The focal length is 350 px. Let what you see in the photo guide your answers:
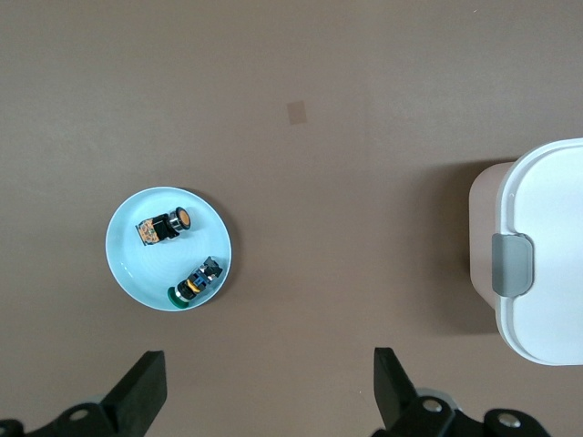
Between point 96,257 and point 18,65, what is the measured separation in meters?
0.29

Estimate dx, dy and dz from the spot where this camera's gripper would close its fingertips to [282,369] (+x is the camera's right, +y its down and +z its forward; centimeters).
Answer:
(-0.8, 16.8, 38.9)

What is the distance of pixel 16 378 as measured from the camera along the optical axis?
1.902 ft

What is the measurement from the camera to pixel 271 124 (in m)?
0.49

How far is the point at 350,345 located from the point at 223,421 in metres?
0.25

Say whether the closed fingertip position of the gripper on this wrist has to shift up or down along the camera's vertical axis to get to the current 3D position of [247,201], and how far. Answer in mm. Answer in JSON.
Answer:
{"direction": "up", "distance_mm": 92}

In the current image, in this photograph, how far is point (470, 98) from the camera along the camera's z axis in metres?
0.47

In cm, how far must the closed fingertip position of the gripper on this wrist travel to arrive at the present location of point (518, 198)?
30.1

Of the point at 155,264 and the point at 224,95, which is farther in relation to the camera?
the point at 155,264

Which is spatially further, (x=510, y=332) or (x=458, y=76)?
(x=458, y=76)

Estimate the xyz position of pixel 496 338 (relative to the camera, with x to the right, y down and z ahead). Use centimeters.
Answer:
(30.4, 17.4, 52.6)

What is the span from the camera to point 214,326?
0.55 metres

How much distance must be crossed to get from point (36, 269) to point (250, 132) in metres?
0.40

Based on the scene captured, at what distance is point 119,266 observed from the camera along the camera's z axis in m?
0.53

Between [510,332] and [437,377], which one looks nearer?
[510,332]

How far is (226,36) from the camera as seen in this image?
47.7 cm

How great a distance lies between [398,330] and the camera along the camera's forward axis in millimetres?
532

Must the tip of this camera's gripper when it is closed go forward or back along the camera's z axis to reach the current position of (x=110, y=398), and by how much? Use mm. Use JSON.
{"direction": "back", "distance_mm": 49}

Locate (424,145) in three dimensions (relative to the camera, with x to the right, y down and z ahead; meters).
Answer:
(0.179, -0.107, 0.487)

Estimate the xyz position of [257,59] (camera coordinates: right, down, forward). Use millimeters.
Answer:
(-50, -222, 480)

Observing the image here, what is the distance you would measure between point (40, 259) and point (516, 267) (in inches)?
25.44

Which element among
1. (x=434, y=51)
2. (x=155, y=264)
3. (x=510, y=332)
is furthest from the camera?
(x=155, y=264)

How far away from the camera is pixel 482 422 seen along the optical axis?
101mm

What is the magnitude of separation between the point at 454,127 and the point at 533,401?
0.44 metres

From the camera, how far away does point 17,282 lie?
0.55 meters

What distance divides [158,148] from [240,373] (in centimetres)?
36.7

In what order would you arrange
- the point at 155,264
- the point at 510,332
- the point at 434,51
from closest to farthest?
the point at 510,332
the point at 434,51
the point at 155,264
